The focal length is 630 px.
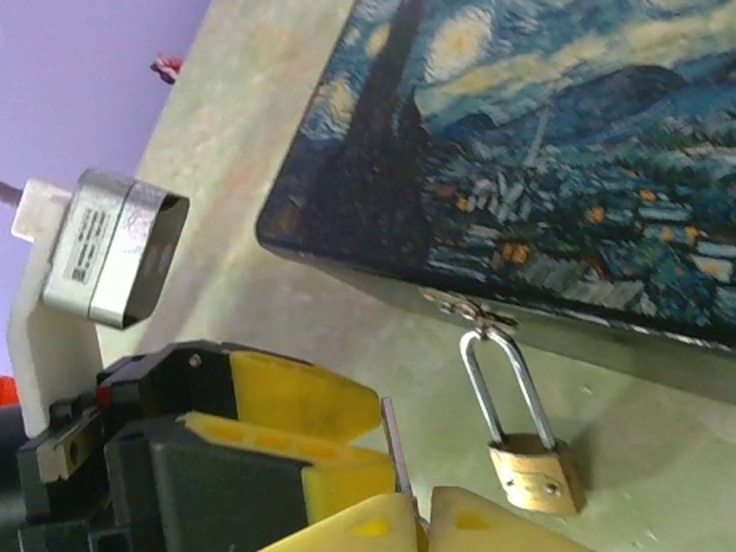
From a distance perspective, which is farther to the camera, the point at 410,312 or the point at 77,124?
the point at 77,124

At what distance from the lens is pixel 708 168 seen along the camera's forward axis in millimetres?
138

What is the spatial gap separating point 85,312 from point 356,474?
0.09 meters

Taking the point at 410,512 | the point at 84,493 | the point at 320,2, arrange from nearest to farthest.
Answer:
the point at 410,512 → the point at 84,493 → the point at 320,2

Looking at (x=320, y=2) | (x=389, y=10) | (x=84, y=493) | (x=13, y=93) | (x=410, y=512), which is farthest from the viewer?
(x=13, y=93)

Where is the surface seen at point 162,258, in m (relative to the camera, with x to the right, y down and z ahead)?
(-0.063, -0.005, 0.197)

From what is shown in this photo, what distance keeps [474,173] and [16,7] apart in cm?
70.3

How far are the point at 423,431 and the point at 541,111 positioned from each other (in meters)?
0.16

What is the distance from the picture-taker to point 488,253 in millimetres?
178

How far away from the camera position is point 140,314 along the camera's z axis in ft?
0.63

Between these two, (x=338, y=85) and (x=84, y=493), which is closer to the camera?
(x=84, y=493)

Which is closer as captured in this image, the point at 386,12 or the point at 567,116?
the point at 567,116

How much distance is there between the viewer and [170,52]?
0.81 metres

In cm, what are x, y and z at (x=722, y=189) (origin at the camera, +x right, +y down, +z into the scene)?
(8.0, -1.9, 13.4)

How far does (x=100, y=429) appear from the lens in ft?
0.61

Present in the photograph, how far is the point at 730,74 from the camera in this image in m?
0.14

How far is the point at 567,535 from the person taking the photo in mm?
217

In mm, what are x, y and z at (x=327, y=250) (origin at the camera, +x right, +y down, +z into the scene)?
(-15, -10, 236)

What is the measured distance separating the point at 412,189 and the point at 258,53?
1.411 ft

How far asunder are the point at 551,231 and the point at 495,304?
0.03 meters

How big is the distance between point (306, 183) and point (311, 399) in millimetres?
90

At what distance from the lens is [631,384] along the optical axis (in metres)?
0.22

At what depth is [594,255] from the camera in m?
0.15
